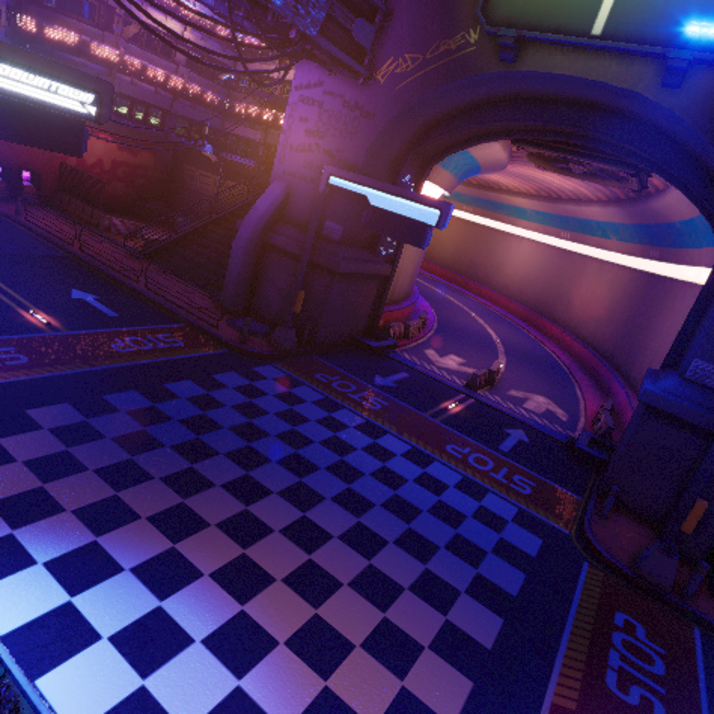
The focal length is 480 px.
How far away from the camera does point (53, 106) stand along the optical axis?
988cm

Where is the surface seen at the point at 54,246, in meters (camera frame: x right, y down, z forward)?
(-14.95, -5.49, 24.45)

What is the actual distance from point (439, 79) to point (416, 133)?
3.04m

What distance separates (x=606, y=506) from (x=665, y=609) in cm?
318

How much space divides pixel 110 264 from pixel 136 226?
749 cm

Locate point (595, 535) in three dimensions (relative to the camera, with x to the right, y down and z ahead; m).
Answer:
(6.68, 4.98, 13.20)

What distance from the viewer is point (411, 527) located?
37.7 ft

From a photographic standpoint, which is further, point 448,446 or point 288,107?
point 288,107

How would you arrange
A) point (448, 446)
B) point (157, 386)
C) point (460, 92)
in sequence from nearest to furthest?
point (157, 386)
point (448, 446)
point (460, 92)

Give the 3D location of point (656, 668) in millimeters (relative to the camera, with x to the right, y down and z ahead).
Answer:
(6035, 6263, 9485)

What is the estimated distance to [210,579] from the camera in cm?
849

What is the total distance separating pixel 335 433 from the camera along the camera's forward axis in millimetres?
14792

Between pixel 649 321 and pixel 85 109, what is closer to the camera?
pixel 85 109

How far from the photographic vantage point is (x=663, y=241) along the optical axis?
28333 mm

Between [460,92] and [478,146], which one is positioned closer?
[460,92]

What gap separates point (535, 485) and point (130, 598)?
1211 centimetres

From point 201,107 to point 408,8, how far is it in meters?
26.3

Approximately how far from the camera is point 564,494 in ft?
50.4

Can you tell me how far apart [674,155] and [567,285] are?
27.9 metres

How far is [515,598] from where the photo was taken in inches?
402

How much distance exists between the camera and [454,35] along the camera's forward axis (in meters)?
16.8

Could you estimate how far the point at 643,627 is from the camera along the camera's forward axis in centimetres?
1051

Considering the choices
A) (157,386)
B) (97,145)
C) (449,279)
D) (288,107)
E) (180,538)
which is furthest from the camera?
(449,279)
